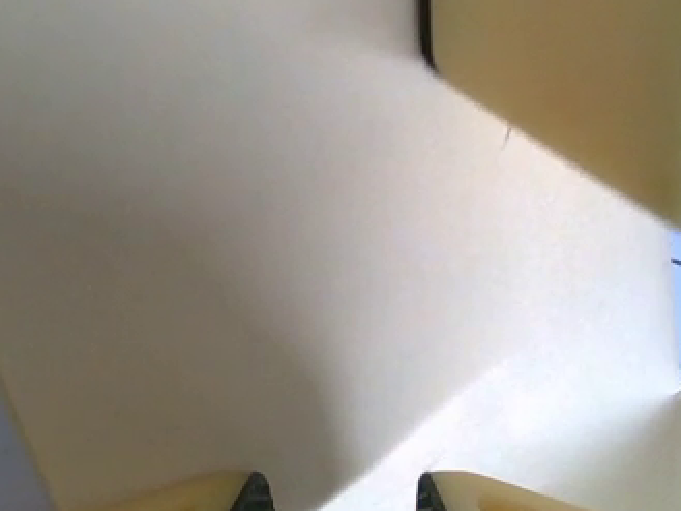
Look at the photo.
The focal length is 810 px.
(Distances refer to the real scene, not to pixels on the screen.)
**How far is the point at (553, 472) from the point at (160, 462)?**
Around 69 millimeters.

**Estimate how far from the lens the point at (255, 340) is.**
89 millimeters, roughly.

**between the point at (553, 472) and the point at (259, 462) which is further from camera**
The point at (553, 472), by depth.

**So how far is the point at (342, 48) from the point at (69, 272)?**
Roughly 37 millimeters in a straight line.

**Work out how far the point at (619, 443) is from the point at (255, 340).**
About 79 millimeters.

